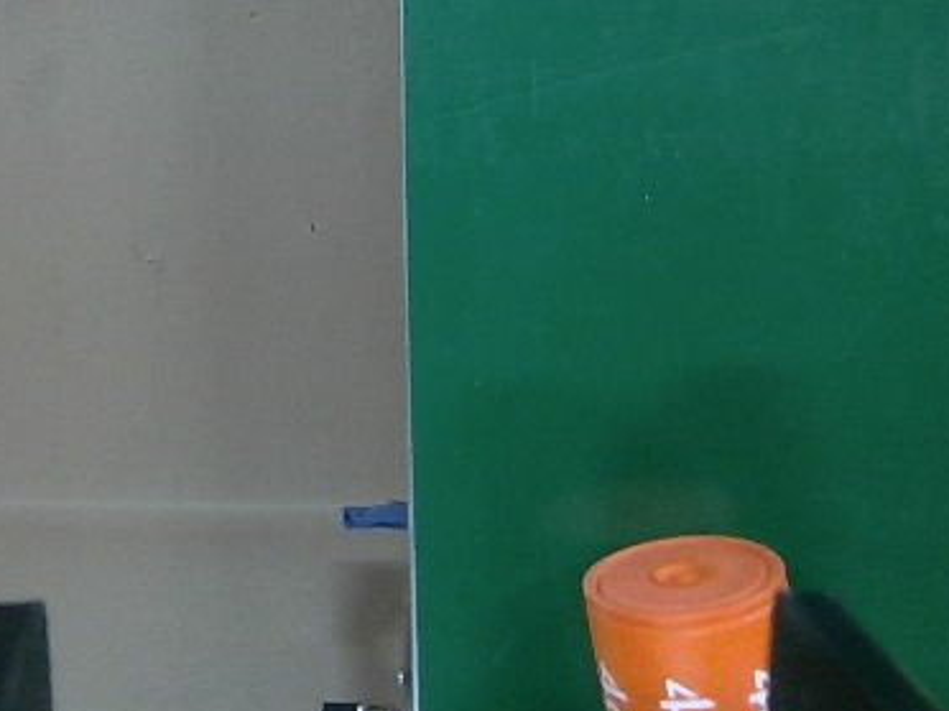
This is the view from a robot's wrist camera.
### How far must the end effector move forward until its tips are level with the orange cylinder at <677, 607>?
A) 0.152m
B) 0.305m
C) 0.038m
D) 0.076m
D

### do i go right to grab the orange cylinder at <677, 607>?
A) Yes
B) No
A

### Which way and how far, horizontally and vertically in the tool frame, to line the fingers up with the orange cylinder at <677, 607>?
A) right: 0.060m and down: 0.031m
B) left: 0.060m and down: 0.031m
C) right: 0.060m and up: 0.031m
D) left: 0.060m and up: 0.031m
A

